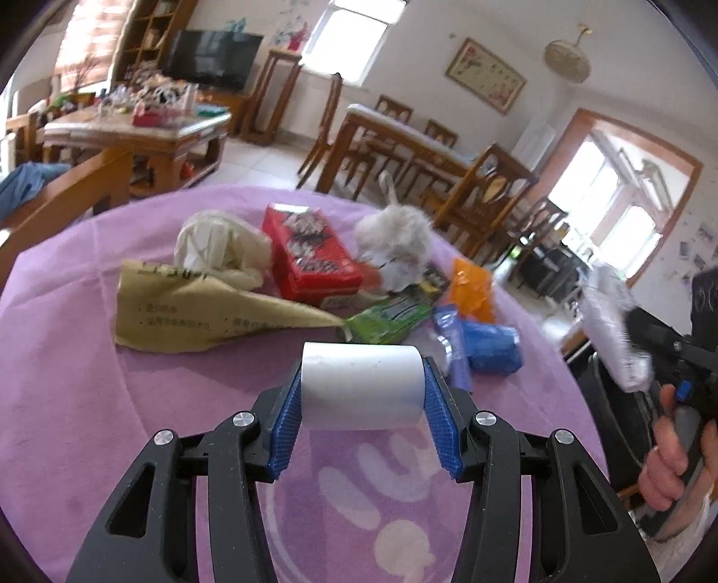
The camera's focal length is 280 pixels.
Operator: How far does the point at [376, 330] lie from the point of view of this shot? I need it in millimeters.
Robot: 168
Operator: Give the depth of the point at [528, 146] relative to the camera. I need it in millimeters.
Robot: 2655
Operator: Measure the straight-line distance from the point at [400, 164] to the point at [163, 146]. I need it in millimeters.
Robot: 2268
